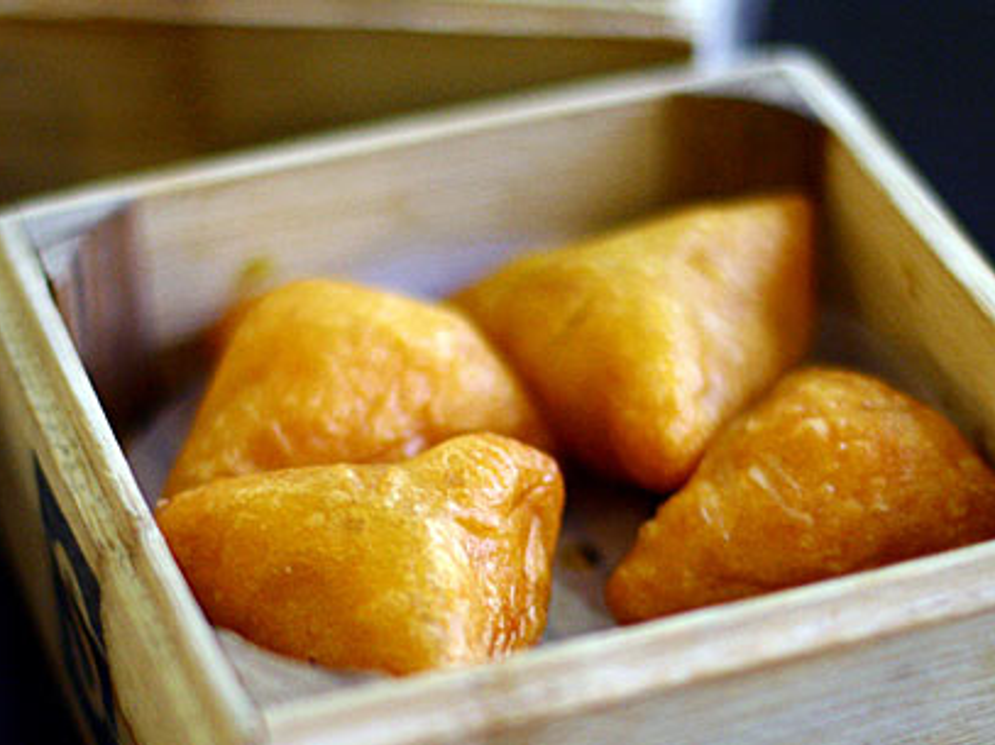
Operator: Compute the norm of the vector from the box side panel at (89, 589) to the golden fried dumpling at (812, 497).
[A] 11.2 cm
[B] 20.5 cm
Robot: [A]
